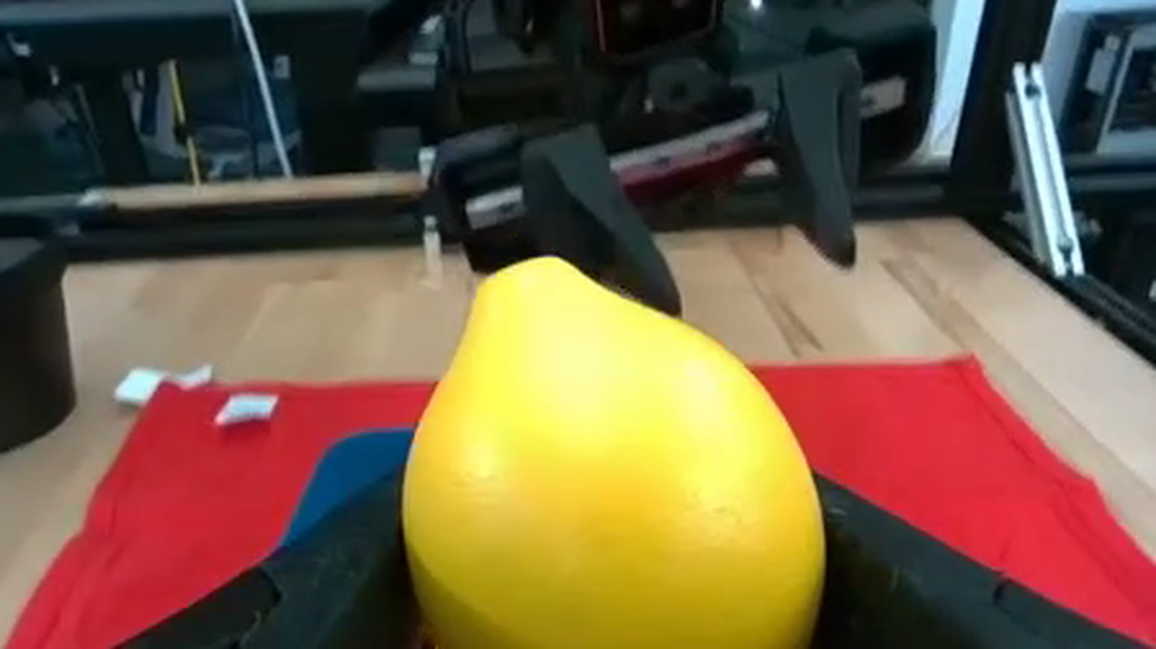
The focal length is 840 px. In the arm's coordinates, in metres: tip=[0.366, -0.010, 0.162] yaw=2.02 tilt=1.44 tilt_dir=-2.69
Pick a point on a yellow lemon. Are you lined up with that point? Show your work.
Yellow lemon: at (608, 518)
Where the gripper would land if it went straight down: (602, 505)
Error right in the picture ~ -0.002 m
Error up in the picture ~ -0.027 m
Picture right, in the arm's axes = (cos(yaw), sin(yaw)) = (cos(2.02), sin(2.02)) = (-0.434, 0.901)
Picture up, in the arm's axes = (-sin(yaw), cos(yaw)) = (-0.901, -0.434)
Move = error right * picture right + error up * picture up = -0.002 * (-0.434, 0.901) + (-0.027) * (-0.901, -0.434) = (0.025, 0.010) m
Goal = tip + move = (0.366, -0.010) + (0.025, 0.010) = (0.391, 0.000) m
Length of the move = sqrt(0.025**2 + 0.010**2) = 0.027 m
Lined up (within 0.02 m)? 0.027 >= 0.02, so no
